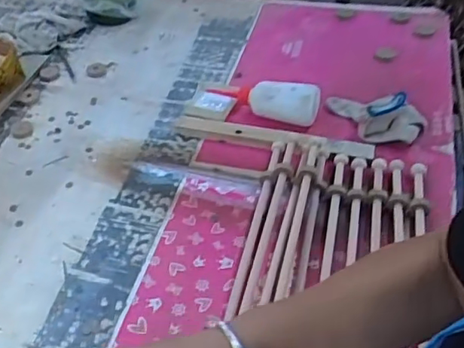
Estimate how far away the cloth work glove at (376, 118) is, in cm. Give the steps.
Endpoints: (326, 100), (426, 125)
True size ~ 15.4 cm
Apparent size = sqrt((426 - 326)**2 + (125 - 100)**2) = 103 px
Focal length ~ 550 px
Distance = focal length * true size / apparent size = 550 * 15.4 / 103 = 82.2 cm
